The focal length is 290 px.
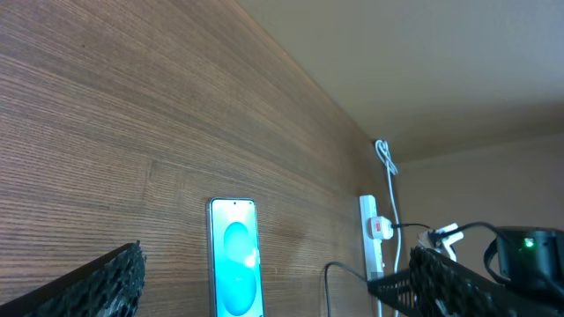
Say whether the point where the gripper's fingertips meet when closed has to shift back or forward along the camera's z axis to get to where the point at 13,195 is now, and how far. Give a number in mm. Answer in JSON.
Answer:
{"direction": "forward", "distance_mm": 77}

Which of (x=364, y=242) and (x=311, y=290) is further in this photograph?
(x=364, y=242)

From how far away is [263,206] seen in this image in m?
0.372

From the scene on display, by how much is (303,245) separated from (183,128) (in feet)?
0.827

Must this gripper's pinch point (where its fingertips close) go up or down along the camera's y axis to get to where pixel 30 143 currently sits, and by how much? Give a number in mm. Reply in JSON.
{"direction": "up", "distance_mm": 44}

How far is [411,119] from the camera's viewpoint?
77.7 centimetres

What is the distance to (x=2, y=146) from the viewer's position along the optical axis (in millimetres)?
173

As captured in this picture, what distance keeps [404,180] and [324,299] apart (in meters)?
0.720

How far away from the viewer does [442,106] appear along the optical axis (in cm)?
71.5

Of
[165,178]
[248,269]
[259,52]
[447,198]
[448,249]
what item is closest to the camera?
[165,178]

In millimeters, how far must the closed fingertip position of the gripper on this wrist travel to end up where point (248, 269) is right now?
236

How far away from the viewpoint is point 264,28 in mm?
480

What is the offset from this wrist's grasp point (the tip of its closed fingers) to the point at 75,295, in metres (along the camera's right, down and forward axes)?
(-0.047, -0.002, -0.029)

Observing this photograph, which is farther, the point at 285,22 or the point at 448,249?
the point at 285,22

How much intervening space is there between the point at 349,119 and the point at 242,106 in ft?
1.444

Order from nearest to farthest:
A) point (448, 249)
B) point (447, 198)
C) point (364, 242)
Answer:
1. point (448, 249)
2. point (364, 242)
3. point (447, 198)

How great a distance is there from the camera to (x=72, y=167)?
0.201 meters

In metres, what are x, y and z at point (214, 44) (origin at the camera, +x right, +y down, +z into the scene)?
(-0.087, -0.147, 0.365)

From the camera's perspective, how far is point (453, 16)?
456mm

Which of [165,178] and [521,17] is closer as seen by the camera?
[165,178]

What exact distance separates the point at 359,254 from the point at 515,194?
0.585m

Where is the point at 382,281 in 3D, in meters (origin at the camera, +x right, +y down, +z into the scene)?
(0.131, 0.161, 0.375)

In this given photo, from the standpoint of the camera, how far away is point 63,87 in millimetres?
208

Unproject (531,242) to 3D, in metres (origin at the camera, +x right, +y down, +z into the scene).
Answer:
(0.281, 0.094, 0.319)

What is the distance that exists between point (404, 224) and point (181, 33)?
2.881ft

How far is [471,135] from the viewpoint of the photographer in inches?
34.01

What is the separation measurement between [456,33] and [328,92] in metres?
0.264
